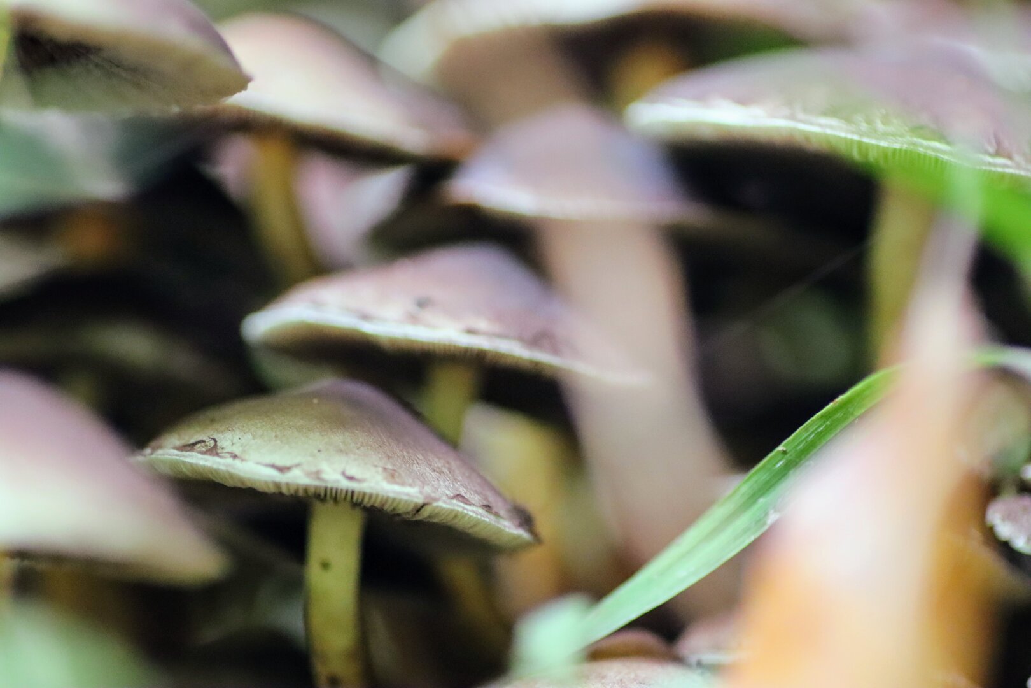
Q: Measure the width of the green grass blade located at 730,516 from the image. Answer in cm. Answer in a sentence.
A: I'd say 0.4 centimetres.
Q: How long is the overlapping cap located at 441,316, measured along its longest visible side in cm? Answer in a sentence.
A: I make the overlapping cap located at 441,316 about 3.8 centimetres.
Q: What's the distance from my viewpoint to the green grass blade located at 730,516 in cm? Tell me briefly.
A: About 10.2 centimetres from the camera.
Q: Give the depth of the violet mushroom cap located at 342,460 relative to the camera. Answer in cm. Answer in a sentence.
A: It's about 10.2 centimetres away.
